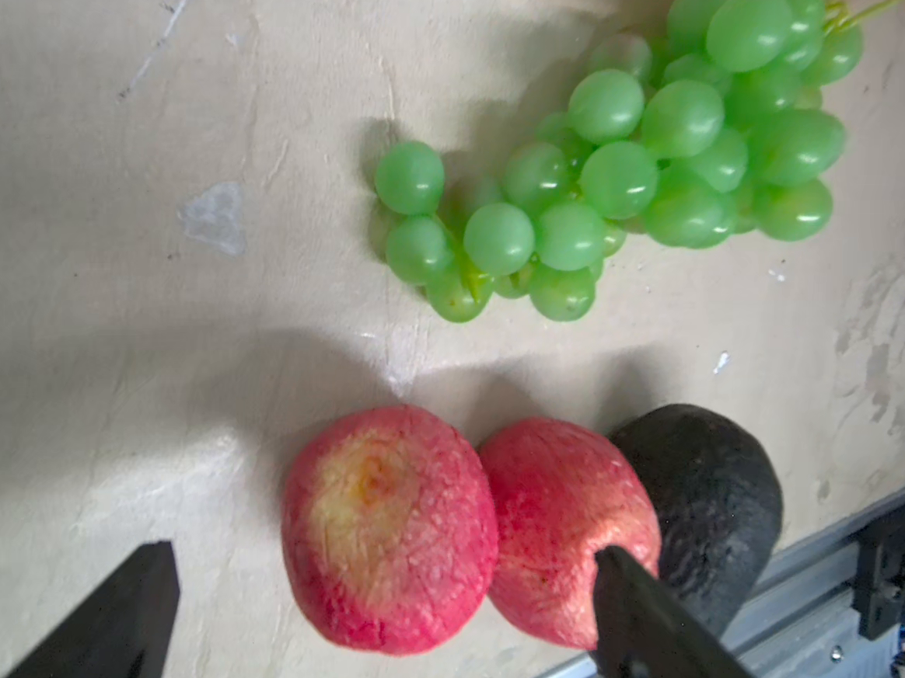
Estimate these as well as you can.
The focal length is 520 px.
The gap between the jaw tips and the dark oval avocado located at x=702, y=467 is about 0.131 metres.
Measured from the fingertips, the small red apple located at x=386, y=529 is 0.019 metres away.
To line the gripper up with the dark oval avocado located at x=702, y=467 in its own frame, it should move 0.107 metres right and 0.040 metres down.
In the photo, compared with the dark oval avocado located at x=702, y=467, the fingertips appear lower.
